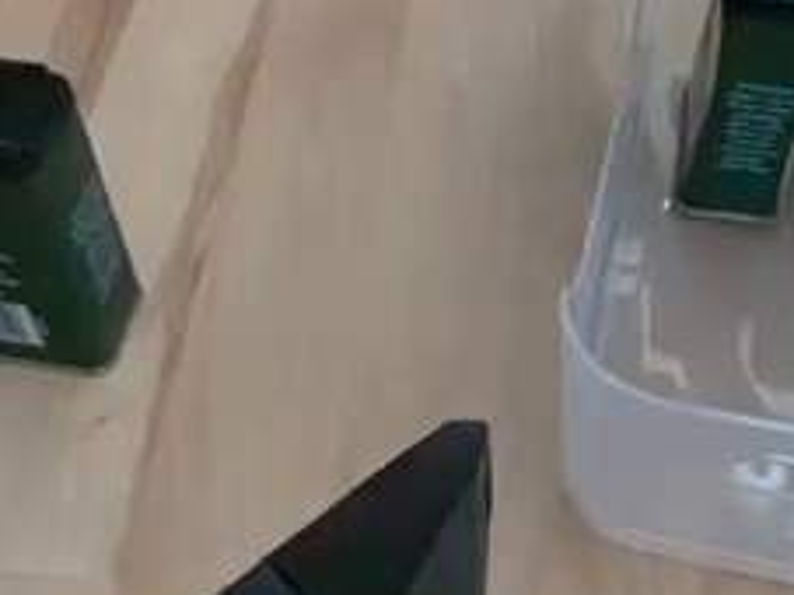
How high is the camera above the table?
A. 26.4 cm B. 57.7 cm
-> A. 26.4 cm
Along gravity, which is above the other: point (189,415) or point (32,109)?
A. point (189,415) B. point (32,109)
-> B. point (32,109)
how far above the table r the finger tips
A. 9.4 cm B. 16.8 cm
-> B. 16.8 cm
